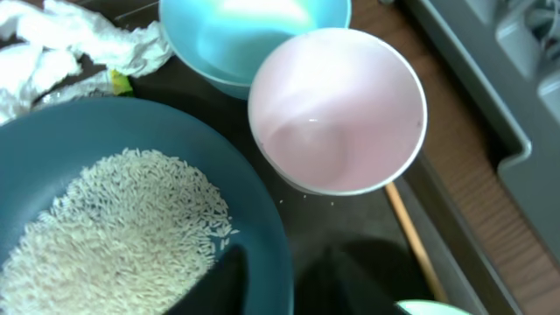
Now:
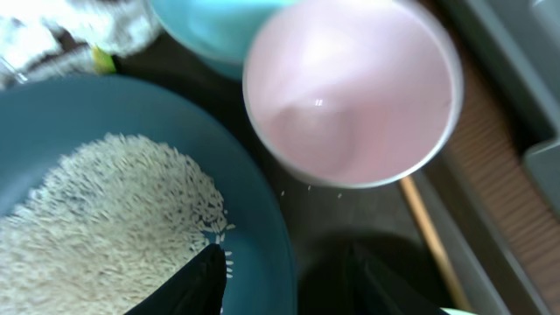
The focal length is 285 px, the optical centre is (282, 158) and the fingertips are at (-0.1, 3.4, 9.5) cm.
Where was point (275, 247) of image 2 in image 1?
[275, 247]
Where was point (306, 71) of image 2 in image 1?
[302, 94]
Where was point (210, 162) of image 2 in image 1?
[216, 173]
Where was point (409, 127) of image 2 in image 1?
[386, 145]
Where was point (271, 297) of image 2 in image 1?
[271, 292]
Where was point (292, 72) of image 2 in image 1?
[290, 95]
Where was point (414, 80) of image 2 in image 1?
[391, 105]
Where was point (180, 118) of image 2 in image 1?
[188, 134]
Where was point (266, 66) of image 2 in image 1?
[268, 92]
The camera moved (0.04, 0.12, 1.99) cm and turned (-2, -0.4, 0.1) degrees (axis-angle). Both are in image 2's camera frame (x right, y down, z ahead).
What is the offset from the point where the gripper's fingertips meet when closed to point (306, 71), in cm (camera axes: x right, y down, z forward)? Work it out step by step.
Match in image 1: (302, 94)
Lens distortion: small
With the camera's turn undone = (302, 94) rotated by (2, 0.4, -0.1) degrees = (304, 83)
Shift in y = 83 - 71 = 12 px
Pixels from centre = 83 - 158 = -75 px
Depth = (focal length × move down - pixels from centre × move ahead) / shift = (285 × 0.12 - (-75) × 1.99) / 12 = (34.2 - (-149.25)) / 12 = 183.45 / 12 = 15.3 cm
Right of the camera = (x - centre x) × depth / focal length = (306 - 282) × 15.3 / 285 = 1.3 cm
Down from the camera = (y - centre y) × depth / focal length = (71 - 158) × 15.3 / 285 = -4.7 cm
Offset = (right, down, depth) - fingertips = (1.3, -4.7, 15.3) - (-0.1, 3.4, 9.5) = (1.4, -8.1, 5.8) cm
Would the fingertips close on that exact spot? no
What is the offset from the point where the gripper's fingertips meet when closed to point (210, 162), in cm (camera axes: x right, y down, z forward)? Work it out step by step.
Match in image 1: (216, 173)
Lens distortion: small
With the camera's turn undone = (216, 173) rotated by (2, 0.4, -0.1) degrees = (218, 163)
Shift in x = 218 - 210 = 8 px, too small to triangulate
Depth ≈ 15.6 cm
Right of the camera = (x - centre x) × depth / focal length = (210 - 282) × 15.6 / 285 = -3.9 cm
Down from the camera = (y - centre y) × depth / focal length = (162 - 158) × 15.6 / 285 = 0.2 cm
Offset = (right, down, depth) - fingertips = (-3.9, 0.2, 15.6) - (-0.1, 3.4, 9.5) = (-3.8, -3.2, 6.1) cm
Would the fingertips close on that exact spot? no
